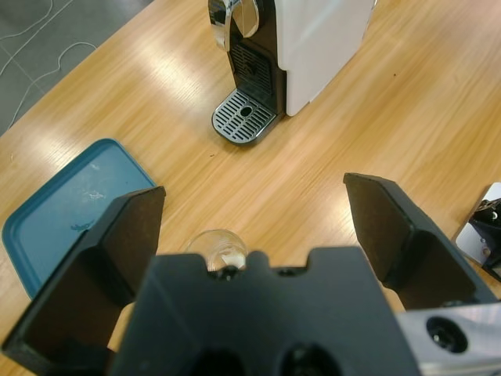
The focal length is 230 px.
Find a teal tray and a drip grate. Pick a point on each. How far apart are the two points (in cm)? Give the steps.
Teal tray: pixel (66, 207), depth ≈ 36.8 cm
Drip grate: pixel (244, 117), depth ≈ 34.9 cm
Gap in the image plane ≈ 31.5 cm
Depth gap = 36.8 − 34.9 = 1.9 cm
Total distance = √(gap in the image plane² + depth gap²) = √(31.5² + 1.9²) = 31.6 cm
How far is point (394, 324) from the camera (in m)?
0.043
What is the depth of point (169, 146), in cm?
38.0
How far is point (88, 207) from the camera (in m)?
0.363
